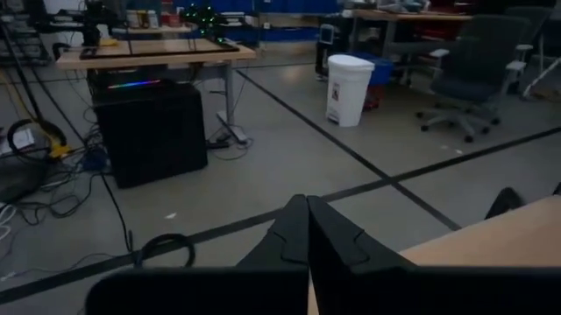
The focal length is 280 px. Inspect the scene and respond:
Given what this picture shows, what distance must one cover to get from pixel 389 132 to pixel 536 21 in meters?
1.661

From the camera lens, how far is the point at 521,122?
3050mm

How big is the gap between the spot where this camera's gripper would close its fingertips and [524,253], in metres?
0.284

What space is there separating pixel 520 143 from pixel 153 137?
3148 millimetres

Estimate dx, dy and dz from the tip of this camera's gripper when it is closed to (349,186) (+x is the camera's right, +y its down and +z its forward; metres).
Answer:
(0.446, 0.163, 1.826)

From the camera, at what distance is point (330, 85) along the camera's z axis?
9.117 feet

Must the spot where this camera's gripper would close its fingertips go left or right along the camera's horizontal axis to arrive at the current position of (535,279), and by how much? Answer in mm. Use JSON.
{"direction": "right", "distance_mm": 22}

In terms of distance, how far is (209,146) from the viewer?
230.2cm

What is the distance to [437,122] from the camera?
2.966m

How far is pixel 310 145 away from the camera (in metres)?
2.436

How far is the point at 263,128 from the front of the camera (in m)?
2.694

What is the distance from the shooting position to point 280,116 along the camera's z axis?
2.943m

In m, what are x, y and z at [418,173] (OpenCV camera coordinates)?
(1.015, 0.101, 2.107)

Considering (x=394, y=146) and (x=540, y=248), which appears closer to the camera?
(x=540, y=248)

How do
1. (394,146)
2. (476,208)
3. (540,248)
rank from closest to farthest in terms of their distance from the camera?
(540,248)
(476,208)
(394,146)

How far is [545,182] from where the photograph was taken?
2064 millimetres

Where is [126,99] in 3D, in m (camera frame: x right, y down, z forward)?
(-0.901, -0.353, 1.631)

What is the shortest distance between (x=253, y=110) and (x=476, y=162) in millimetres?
2107

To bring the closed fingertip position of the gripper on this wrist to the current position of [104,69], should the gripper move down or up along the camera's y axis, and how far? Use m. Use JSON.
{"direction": "up", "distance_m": 0.612}

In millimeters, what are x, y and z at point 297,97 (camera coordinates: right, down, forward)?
(186, -767, 3476)

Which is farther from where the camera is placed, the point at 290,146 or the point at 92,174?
the point at 290,146

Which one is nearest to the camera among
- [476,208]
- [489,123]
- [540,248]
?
[540,248]

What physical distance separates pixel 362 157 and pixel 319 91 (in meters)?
1.682

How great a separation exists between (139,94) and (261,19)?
4.197 m

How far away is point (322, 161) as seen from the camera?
221.2 cm

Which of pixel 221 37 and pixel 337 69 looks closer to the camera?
pixel 221 37

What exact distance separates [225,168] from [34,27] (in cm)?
146.0
